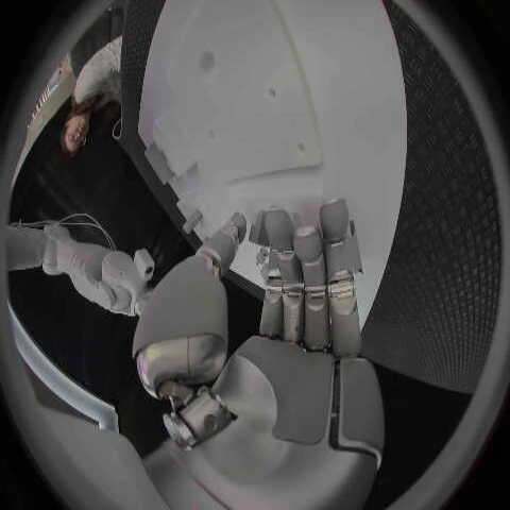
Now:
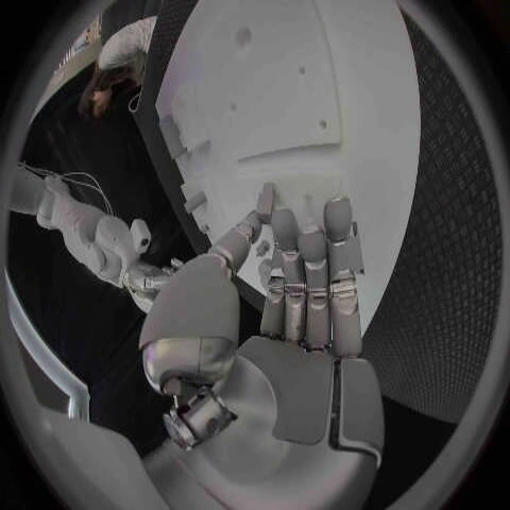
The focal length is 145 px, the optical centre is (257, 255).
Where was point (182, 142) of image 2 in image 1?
[170, 168]
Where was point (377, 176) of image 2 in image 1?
[362, 188]
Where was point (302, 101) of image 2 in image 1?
[278, 125]
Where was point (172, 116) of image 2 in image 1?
[156, 144]
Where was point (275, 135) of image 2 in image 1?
[257, 159]
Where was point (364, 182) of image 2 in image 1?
[350, 194]
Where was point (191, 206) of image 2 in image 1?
[191, 224]
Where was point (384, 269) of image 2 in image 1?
[376, 268]
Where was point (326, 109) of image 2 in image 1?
[303, 131]
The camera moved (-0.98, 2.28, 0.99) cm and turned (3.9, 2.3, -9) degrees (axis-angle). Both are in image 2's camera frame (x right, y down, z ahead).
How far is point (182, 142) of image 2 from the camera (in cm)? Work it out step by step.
In image 1: (170, 168)
Lens distortion: too large to triangulate
Depth ≈ 18.3 cm
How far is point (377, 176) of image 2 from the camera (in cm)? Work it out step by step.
In image 1: (362, 188)
Lens distortion: too large to triangulate
Depth ≈ 7.0 cm
